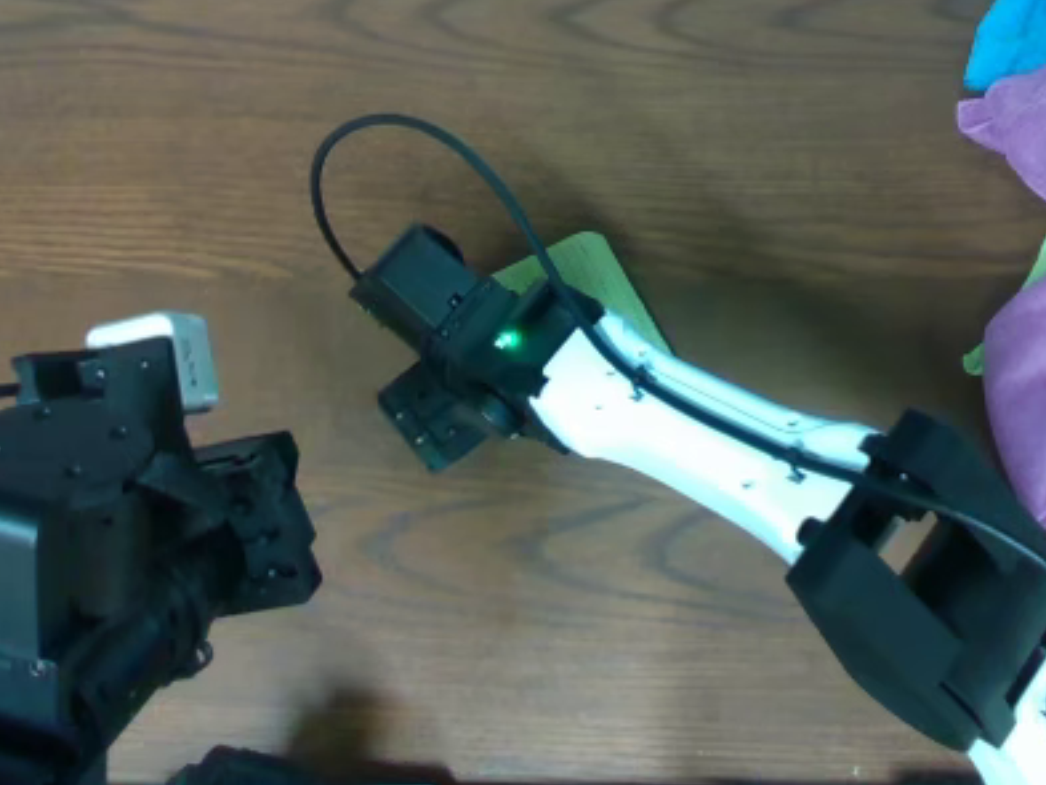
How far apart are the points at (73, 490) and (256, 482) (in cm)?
11.7
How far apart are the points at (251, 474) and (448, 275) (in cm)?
20.6
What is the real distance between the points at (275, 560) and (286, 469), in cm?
3.7
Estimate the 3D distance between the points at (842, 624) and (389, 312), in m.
0.327
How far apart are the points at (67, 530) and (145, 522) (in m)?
0.030
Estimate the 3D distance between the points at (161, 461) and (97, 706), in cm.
13.3
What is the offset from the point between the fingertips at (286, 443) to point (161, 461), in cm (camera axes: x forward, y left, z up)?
-7.9, 3.1, -0.2
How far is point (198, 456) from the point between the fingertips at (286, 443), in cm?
8.6
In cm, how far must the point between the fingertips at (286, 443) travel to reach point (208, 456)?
8.9
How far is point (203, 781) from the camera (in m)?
0.686
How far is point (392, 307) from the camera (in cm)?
67.8
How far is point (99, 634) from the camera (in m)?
0.422
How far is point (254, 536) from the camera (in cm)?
49.8
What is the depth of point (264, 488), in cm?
48.8
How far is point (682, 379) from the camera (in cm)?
56.3
